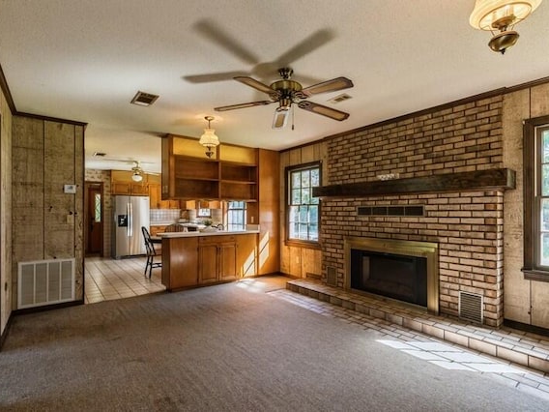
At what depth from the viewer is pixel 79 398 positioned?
2.22 m

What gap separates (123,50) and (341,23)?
66.3 inches

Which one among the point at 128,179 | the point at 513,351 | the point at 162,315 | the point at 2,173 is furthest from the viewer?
the point at 128,179

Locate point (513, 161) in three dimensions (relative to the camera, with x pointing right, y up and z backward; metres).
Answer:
(2.45, 0.46, -3.27)

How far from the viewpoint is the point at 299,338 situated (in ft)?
10.7

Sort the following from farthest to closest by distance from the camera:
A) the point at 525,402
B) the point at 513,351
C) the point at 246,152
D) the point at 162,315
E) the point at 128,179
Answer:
1. the point at 128,179
2. the point at 246,152
3. the point at 162,315
4. the point at 513,351
5. the point at 525,402

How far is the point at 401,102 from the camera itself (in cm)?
369

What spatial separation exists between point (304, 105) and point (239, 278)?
12.5 ft

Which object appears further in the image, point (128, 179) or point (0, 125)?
point (128, 179)

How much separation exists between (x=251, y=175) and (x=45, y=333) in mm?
4077

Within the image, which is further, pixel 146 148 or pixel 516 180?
pixel 146 148

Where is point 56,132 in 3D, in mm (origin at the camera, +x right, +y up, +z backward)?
(-2952, 1002, -4292)

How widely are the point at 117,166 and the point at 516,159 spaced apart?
8548 mm

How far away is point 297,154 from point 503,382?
15.0 feet

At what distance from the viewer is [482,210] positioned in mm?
3402

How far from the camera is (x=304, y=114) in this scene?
13.6 ft

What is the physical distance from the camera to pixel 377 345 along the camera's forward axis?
3102 millimetres

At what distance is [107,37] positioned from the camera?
7.57 ft

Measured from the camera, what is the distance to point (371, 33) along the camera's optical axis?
2.27 metres

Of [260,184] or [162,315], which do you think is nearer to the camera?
[162,315]

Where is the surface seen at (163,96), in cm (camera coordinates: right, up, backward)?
(-120, 120, -346)

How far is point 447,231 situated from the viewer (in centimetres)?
370

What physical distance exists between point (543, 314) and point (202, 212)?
8339 mm
